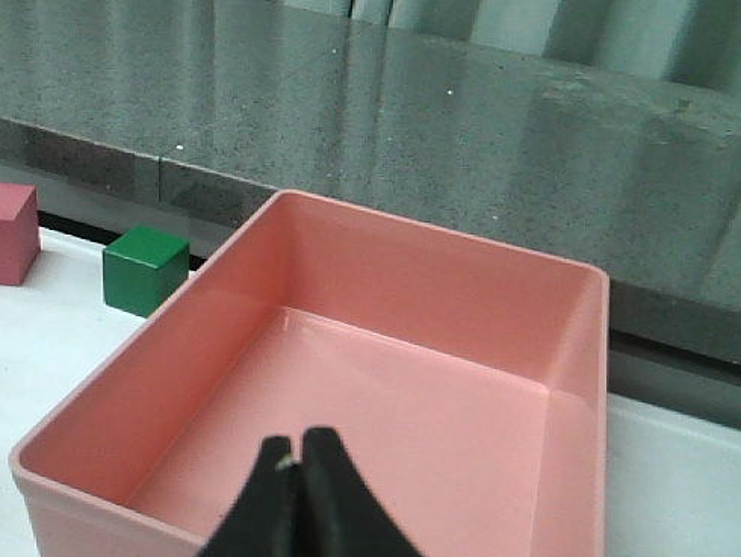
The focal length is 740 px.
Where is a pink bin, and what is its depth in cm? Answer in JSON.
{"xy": [448, 348], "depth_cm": 56.4}
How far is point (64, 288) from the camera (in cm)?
59.5
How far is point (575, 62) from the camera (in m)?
1.109
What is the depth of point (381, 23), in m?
1.127
